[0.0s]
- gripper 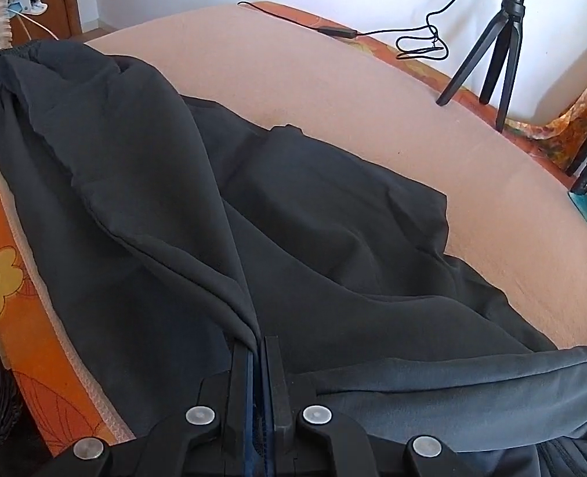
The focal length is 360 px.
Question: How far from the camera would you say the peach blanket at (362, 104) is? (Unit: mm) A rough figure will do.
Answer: 395 millimetres

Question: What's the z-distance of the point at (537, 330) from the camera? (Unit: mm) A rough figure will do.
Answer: 220 millimetres

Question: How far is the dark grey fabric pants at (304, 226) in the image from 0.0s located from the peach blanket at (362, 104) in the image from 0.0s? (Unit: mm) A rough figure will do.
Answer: 224 millimetres

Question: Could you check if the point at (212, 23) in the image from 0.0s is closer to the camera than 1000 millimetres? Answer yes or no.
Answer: yes

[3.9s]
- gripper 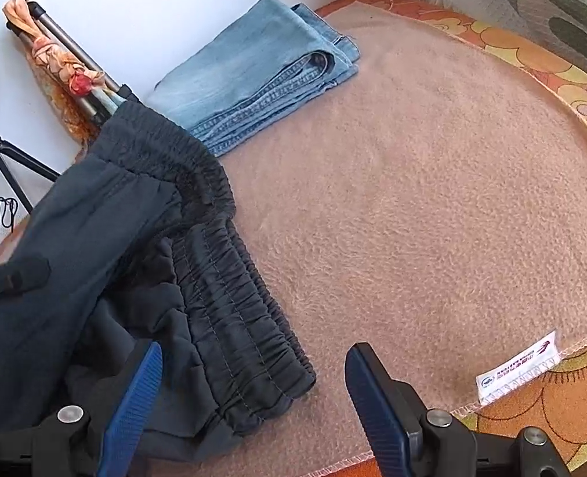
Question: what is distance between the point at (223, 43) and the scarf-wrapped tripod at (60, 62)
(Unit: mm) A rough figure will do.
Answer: 247 millimetres

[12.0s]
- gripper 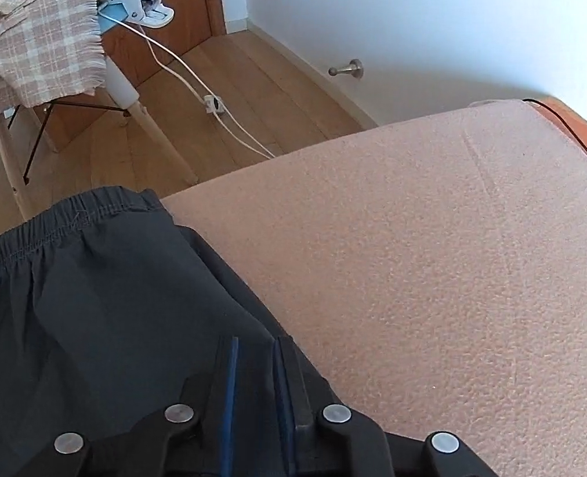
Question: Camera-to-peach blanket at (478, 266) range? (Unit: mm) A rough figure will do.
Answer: 190 millimetres

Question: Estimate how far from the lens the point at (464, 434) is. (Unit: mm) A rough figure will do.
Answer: 134 millimetres

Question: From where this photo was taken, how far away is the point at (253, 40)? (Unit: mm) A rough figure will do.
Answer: 1229 millimetres

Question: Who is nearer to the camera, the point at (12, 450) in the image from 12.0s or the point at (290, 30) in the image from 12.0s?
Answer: the point at (12, 450) in the image from 12.0s

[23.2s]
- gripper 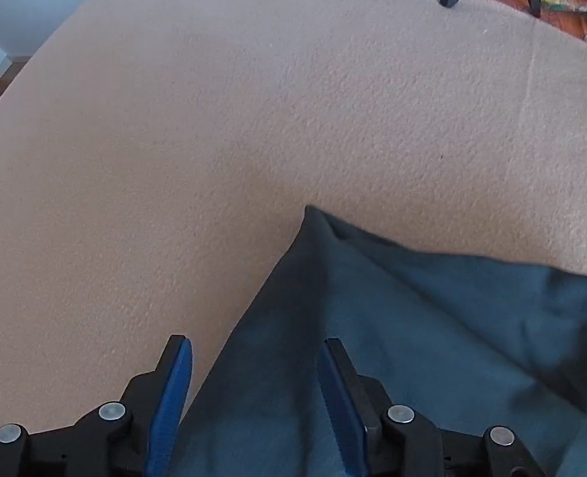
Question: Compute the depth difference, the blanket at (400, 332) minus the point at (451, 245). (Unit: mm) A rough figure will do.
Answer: -29 millimetres

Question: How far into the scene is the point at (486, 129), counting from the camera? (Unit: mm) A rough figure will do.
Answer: 188 millimetres

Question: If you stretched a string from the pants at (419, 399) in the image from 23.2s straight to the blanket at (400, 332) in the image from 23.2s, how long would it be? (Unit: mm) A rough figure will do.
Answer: 29 millimetres

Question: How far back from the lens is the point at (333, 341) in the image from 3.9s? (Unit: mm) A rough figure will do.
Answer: 179 millimetres

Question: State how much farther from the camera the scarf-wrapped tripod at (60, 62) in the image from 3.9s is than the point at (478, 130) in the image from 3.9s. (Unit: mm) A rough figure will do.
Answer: 175 millimetres

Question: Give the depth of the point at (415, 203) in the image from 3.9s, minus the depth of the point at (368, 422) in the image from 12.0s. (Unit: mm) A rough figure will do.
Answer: 134 millimetres

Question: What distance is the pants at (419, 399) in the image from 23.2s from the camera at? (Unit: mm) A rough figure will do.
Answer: 127 millimetres

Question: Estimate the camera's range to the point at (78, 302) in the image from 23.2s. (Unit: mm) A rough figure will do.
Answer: 192 millimetres

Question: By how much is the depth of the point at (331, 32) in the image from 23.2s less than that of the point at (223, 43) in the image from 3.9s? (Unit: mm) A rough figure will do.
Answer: 221 millimetres

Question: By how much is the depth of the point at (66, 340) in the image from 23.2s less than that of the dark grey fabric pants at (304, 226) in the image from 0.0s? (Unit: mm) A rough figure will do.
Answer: 62 millimetres

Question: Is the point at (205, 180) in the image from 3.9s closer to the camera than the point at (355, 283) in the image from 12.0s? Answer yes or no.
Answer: no

